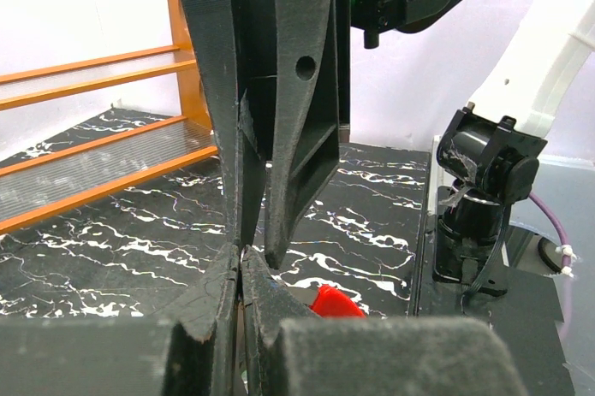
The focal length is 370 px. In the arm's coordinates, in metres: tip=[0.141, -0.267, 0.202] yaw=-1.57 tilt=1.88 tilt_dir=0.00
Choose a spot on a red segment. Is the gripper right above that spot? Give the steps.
Red segment: pixel (334, 305)
Spot straight below the gripper: (239, 252)
Offset right in the picture ≈ 0.042 m
Offset up in the picture ≈ 0.001 m
Picture right, in the arm's axes = (cos(yaw), sin(yaw)) = (cos(-1.57), sin(-1.57)) = (0.001, -1.000)
Picture up, in the arm's axes = (-sin(yaw), cos(yaw)) = (1.000, 0.001)
Move = offset right · picture right + offset up · picture up = 0.042 · (0.001, -1.000) + 0.001 · (1.000, 0.001) = (0.001, -0.042) m
Goal = tip + move = (0.141, -0.267) + (0.001, -0.042) = (0.142, -0.309) m
Length of the move = √(0.001² + (-0.042)²) = 0.042 m
Lined up (within 0.02 m)? 0.042 ≥ 0.02, so no
